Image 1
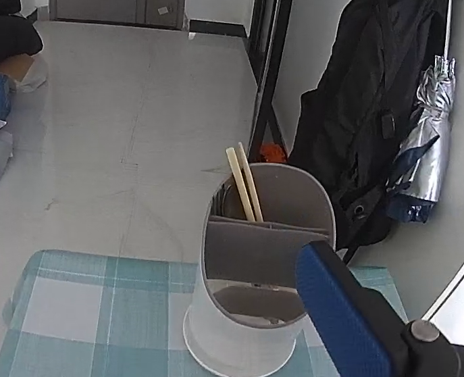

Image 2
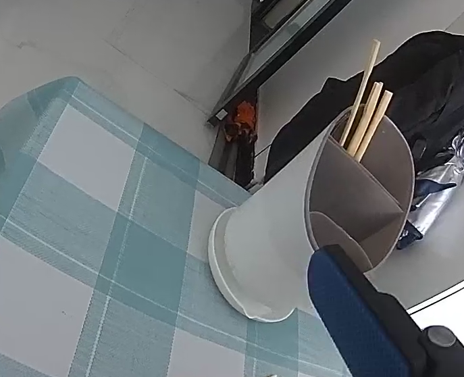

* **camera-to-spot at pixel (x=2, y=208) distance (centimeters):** 24
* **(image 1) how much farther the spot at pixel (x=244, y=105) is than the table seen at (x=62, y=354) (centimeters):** 140
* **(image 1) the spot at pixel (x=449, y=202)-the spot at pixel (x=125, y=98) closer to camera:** spot at pixel (x=449, y=202)
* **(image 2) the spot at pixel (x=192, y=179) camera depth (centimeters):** 40
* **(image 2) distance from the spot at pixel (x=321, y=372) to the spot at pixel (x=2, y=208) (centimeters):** 33
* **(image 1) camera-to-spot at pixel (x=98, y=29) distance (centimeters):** 222
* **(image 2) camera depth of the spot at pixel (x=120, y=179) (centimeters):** 33
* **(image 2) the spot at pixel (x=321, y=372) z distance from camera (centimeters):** 39
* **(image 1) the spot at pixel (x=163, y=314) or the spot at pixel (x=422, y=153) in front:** spot at pixel (x=163, y=314)
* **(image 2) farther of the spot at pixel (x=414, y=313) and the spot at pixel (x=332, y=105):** spot at pixel (x=332, y=105)
